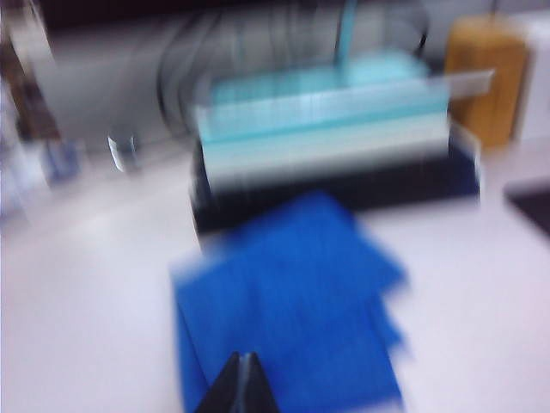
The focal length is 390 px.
Camera view: the rag @ (289, 300) left or right of the gripper?
=> right
